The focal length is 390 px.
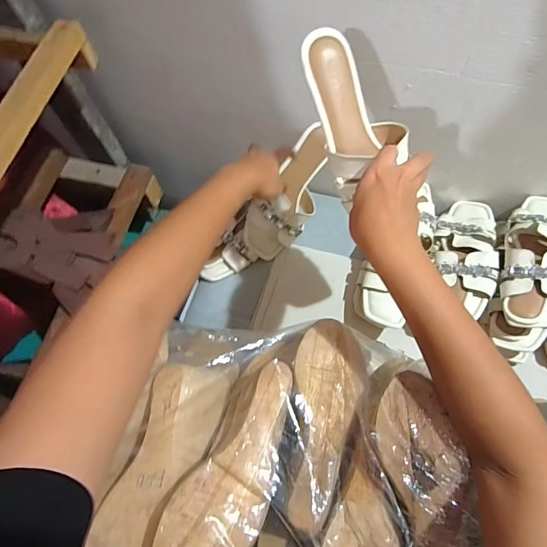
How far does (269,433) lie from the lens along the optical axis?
34.6 cm

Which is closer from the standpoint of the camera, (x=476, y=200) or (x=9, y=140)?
(x=9, y=140)

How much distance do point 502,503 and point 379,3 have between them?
51.5cm

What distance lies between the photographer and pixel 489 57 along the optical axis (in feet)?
1.53

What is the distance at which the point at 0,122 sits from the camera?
469 mm

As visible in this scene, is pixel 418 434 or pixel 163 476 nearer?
pixel 418 434

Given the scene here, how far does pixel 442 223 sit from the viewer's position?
641 millimetres

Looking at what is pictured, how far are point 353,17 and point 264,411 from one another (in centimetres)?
46.3

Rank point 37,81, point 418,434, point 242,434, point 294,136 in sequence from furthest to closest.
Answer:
point 294,136 → point 37,81 → point 242,434 → point 418,434

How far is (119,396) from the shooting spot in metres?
0.26

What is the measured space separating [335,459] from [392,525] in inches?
2.89

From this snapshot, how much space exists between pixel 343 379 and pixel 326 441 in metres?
0.06

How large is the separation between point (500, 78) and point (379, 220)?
0.32 meters

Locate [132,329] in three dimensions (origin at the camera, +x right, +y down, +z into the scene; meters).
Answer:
(-0.104, 0.044, 0.300)

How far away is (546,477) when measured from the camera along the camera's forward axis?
0.24 metres

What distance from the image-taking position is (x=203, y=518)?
30.7cm

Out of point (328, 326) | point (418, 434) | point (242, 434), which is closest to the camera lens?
point (418, 434)

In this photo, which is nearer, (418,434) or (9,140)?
(418,434)

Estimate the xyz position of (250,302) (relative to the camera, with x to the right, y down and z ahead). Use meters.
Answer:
(-0.037, 0.052, 0.674)

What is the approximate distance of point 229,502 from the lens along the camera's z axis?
31.4 centimetres

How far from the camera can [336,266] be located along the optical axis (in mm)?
689

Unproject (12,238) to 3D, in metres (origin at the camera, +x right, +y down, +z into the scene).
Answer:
(-0.403, -0.050, 0.658)

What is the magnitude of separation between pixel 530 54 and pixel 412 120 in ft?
0.52
